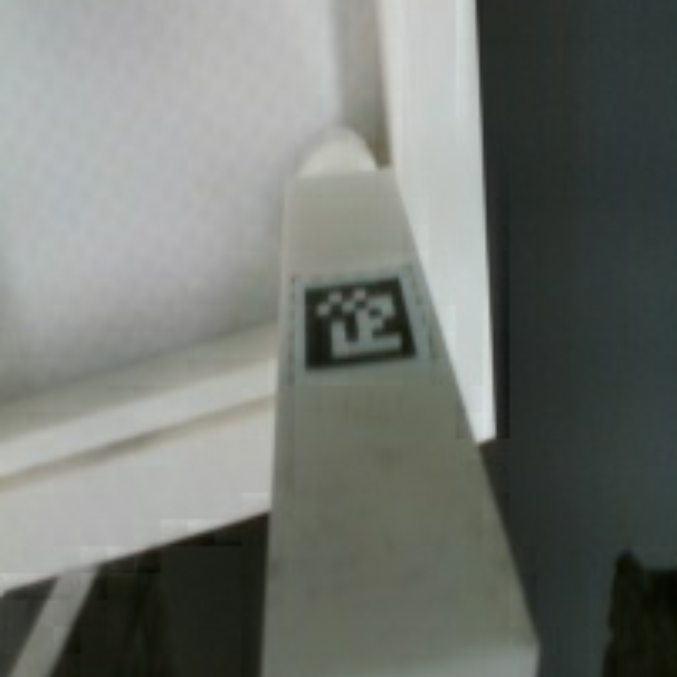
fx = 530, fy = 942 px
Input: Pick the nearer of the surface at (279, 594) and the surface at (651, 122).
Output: the surface at (279, 594)
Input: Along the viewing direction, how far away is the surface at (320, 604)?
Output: approximately 7 cm
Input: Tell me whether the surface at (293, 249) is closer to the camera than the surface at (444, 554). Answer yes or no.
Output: no
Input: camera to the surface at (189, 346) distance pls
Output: approximately 20 cm
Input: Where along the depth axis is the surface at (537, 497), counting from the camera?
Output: approximately 21 cm
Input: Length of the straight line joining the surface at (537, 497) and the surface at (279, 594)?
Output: approximately 17 cm
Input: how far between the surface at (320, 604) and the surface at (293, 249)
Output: approximately 7 cm
